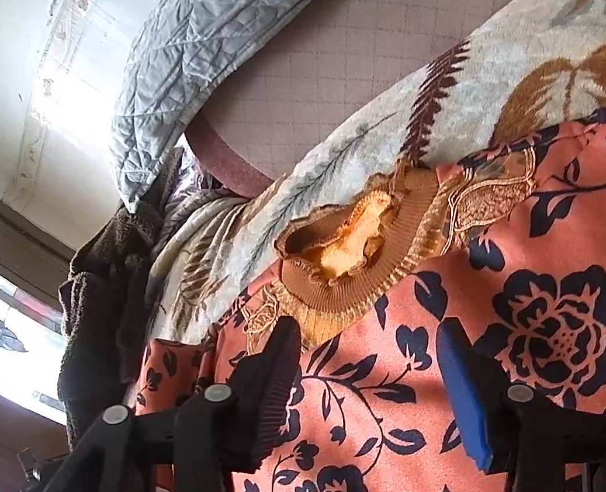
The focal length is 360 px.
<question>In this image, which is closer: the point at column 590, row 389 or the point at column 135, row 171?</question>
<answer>The point at column 590, row 389</answer>
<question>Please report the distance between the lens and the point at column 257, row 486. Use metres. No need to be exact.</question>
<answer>Approx. 0.21 metres</answer>
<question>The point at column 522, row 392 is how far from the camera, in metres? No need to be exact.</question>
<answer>Approx. 0.08 metres</answer>
